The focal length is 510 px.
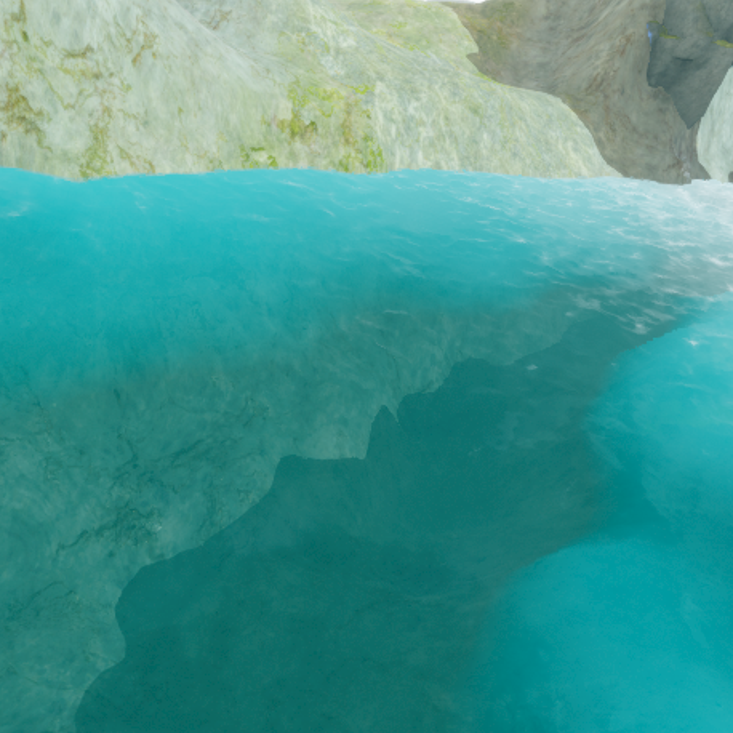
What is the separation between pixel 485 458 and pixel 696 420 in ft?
25.2

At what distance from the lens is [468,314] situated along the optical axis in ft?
78.5

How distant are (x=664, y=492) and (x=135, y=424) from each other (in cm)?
1562

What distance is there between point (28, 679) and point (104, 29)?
19664mm

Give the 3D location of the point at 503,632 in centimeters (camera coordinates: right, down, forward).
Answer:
(289, 566, 1177)

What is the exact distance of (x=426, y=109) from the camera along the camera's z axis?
85.0ft

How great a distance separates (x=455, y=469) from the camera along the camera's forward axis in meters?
21.7

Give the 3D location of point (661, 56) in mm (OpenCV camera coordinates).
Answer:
(19898, -21111, 34587)

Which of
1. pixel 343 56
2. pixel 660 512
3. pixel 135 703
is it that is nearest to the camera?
pixel 135 703

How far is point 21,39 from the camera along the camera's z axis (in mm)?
15326

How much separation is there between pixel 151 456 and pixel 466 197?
19981 millimetres

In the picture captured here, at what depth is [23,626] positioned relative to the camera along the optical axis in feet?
39.8

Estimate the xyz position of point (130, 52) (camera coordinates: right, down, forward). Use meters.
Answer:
(-8.69, -11.59, 17.38)

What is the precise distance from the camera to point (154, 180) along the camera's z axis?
17.7 meters

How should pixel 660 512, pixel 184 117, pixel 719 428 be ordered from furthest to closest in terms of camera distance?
pixel 184 117 > pixel 719 428 > pixel 660 512

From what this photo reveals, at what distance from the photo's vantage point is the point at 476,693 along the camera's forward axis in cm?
1092

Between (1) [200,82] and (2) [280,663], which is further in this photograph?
(1) [200,82]

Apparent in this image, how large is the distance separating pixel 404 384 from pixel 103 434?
1192 cm

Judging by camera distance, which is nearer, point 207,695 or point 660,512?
point 207,695

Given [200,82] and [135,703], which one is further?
[200,82]

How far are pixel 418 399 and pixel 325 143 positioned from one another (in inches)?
483

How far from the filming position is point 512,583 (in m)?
13.0

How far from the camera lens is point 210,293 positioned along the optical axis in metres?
17.2
